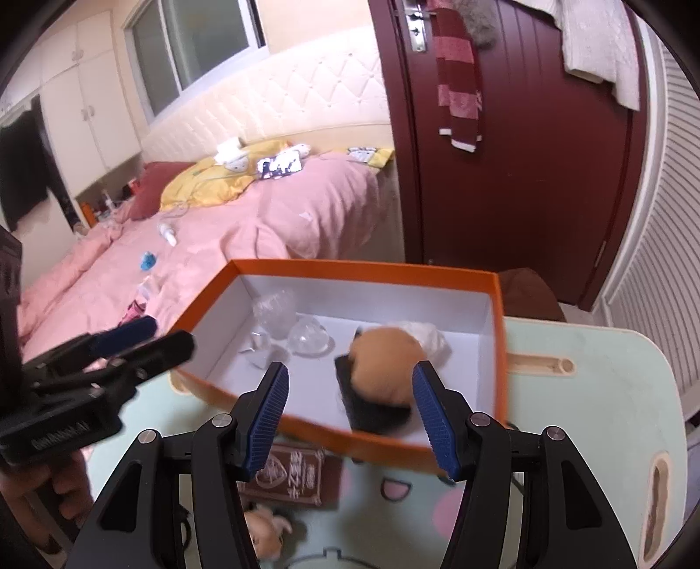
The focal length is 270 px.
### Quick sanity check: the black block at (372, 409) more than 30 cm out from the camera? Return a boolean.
False

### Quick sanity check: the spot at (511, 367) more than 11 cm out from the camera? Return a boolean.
True

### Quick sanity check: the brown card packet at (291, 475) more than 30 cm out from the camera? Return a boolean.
False

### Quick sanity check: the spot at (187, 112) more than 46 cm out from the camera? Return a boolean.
True

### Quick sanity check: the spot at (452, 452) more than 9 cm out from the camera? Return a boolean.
False

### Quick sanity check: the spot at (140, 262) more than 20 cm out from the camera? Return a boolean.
True

